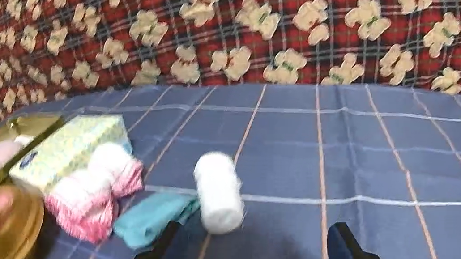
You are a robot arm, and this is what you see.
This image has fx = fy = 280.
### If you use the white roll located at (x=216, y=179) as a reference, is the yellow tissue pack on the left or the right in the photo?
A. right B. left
B

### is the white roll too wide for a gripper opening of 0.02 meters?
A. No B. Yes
B

